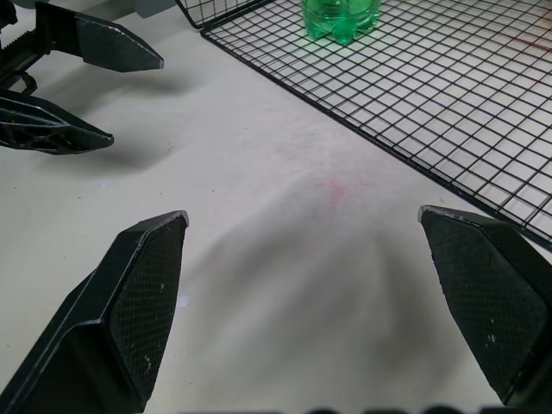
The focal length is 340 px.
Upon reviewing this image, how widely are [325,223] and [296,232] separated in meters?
0.01

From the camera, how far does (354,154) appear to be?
19.7cm

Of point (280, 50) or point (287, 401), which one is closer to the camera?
point (287, 401)

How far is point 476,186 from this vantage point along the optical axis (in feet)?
0.57

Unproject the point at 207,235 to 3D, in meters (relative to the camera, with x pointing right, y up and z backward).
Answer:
(-0.032, -0.015, -0.171)

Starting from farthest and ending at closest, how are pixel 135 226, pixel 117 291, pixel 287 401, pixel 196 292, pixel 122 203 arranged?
pixel 122 203 > pixel 196 292 > pixel 287 401 > pixel 135 226 > pixel 117 291

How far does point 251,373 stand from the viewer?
0.13 m

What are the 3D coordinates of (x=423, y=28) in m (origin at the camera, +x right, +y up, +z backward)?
(0.125, 0.146, -0.276)

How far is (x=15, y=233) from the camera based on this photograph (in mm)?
185

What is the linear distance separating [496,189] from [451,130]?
0.05 meters

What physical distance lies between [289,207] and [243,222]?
25mm

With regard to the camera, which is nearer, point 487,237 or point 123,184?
point 487,237

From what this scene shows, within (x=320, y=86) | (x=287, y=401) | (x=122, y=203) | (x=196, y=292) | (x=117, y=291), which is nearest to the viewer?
(x=117, y=291)

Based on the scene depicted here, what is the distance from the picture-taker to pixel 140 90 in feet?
0.85

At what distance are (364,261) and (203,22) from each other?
0.881ft

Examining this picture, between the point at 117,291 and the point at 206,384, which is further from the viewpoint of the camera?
the point at 206,384

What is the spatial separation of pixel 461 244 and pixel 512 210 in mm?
107

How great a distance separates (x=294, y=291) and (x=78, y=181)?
0.15m

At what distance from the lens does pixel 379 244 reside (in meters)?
0.16

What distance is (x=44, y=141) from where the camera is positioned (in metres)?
0.15

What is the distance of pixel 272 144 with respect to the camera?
210 mm

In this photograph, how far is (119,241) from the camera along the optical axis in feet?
0.24

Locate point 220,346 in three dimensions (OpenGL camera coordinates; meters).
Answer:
(-0.021, -0.057, -0.136)
